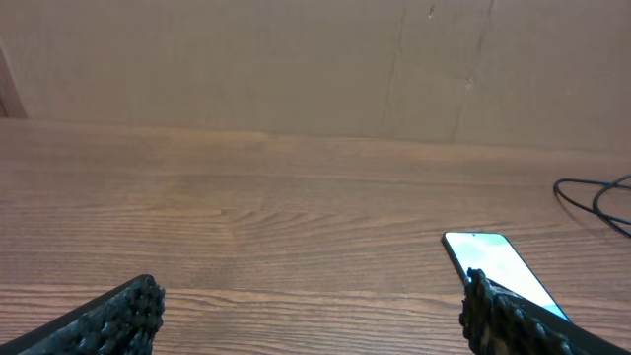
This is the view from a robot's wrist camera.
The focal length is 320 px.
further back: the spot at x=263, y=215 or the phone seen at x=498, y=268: The spot at x=263, y=215.
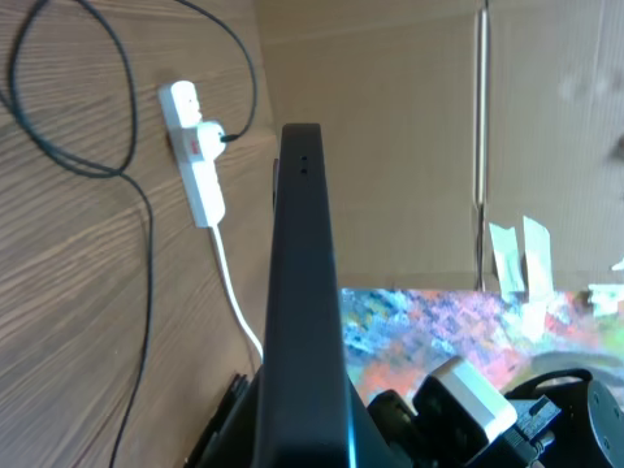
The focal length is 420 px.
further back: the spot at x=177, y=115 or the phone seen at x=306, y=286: The spot at x=177, y=115.
